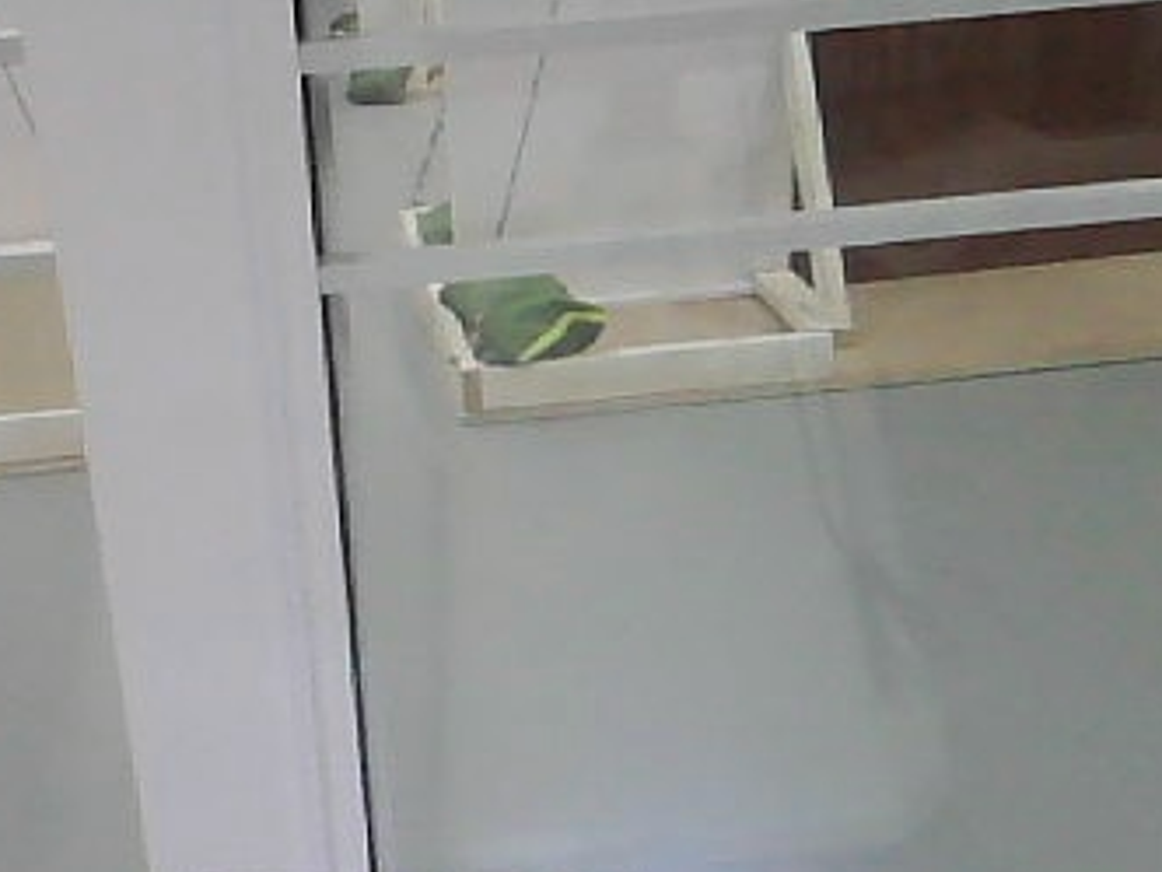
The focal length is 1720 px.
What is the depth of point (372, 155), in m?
0.535
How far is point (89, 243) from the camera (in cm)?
52.4
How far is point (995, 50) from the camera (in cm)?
53.6
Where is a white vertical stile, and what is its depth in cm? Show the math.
Location: (194, 400)
Edge pixels: (74, 361), (316, 324)
Apparent span = √((316 - 74)² + (361 - 324)²) = 245 px
Physical span ≈ 7.7 cm
Distance = focal length · physical span / apparent span = 1720 · 7.7 / 245 = 54.1 cm
